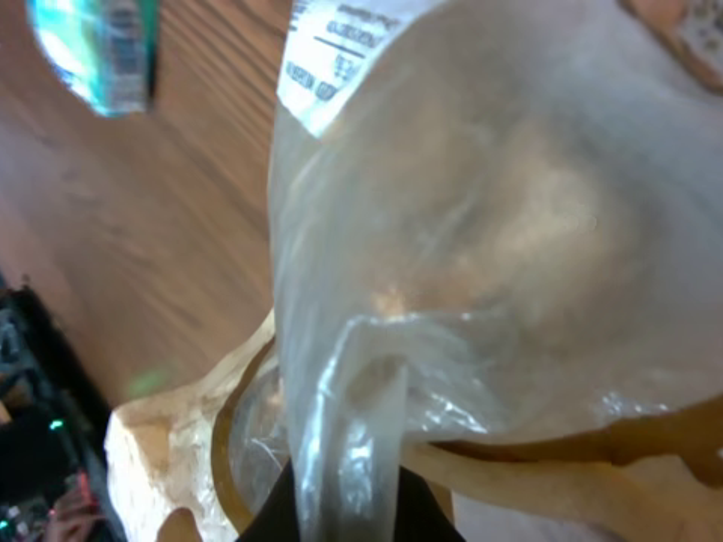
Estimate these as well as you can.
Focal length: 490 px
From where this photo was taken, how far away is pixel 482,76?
About 122 mm.

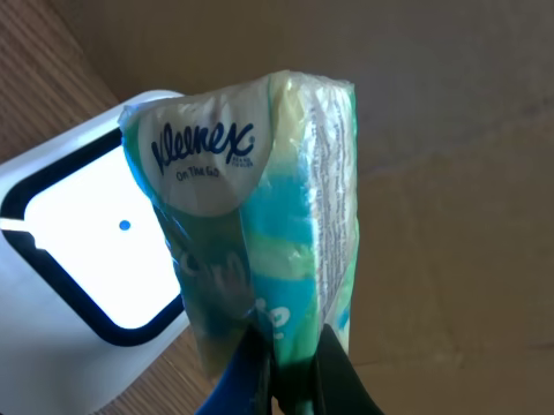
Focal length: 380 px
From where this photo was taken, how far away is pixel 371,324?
About 261 mm.

